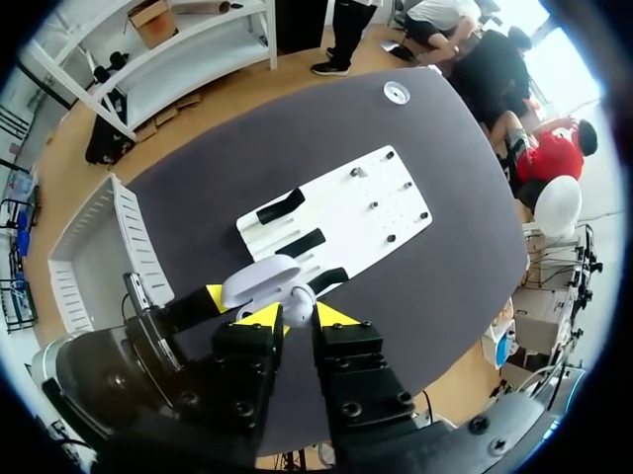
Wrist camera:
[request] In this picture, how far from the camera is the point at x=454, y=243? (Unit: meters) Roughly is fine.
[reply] 0.33 meters
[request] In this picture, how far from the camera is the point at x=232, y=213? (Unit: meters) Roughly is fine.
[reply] 0.31 meters
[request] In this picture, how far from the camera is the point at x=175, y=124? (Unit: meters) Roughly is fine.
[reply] 1.06 meters
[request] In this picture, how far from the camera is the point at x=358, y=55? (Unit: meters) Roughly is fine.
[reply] 1.23 meters
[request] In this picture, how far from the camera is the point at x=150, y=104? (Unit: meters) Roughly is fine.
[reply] 0.92 meters
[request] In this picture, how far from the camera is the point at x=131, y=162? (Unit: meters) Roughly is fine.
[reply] 1.02 meters
